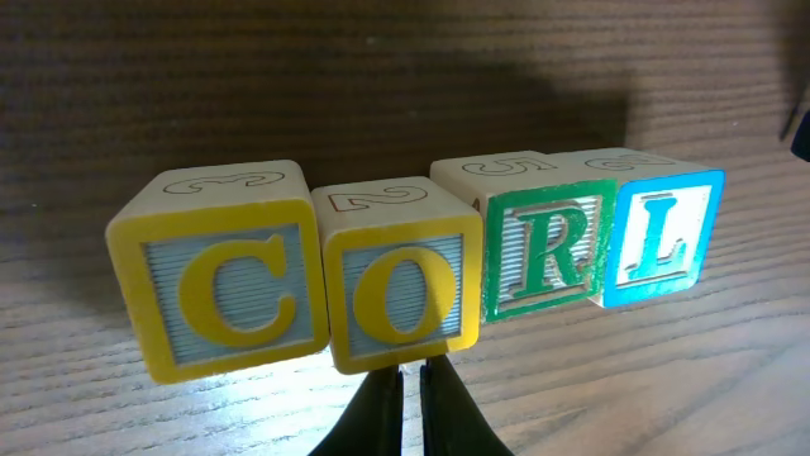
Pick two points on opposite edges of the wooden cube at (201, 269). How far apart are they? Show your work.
True span ≈ 2.9 cm
Endpoints: (121, 286), (318, 246)
Apparent span = √((318 - 121)² + (286 - 246)²) = 201 px
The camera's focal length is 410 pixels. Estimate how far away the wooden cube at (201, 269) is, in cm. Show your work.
Distance from the camera = focal length × true span / apparent span = 410 × 2.9 / 201 = 5.9 cm
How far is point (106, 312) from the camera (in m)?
0.09
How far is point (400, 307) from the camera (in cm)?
7.4
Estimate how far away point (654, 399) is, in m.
0.17
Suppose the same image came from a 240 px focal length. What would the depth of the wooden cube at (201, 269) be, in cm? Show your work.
Distance from the camera = focal length × true span / apparent span = 240 × 2.9 / 201 = 3.5 cm
